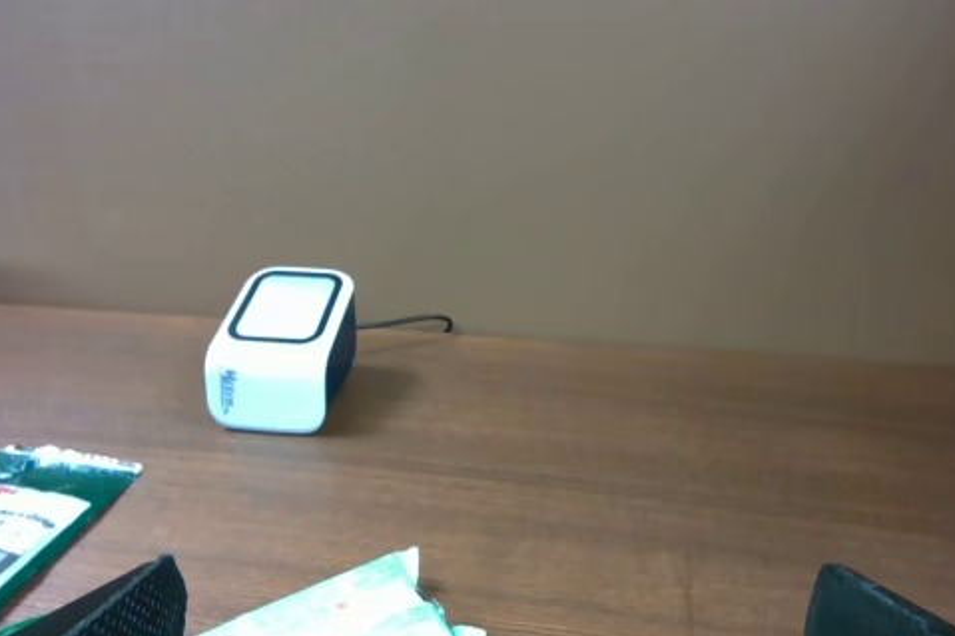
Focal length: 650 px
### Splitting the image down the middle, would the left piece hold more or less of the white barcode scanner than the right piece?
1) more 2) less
1)

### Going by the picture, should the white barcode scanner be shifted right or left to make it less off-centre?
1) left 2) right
2)

